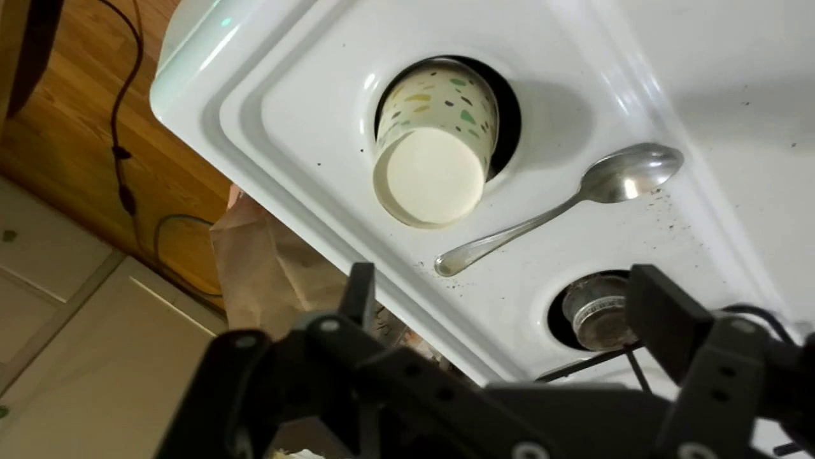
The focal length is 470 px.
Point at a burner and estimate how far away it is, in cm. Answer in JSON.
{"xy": [595, 312], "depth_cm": 39.1}
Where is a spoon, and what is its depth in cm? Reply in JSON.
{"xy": [535, 220], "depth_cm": 36.2}
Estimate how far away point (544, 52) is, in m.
0.290
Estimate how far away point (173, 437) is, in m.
0.080
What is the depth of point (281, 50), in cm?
28.4
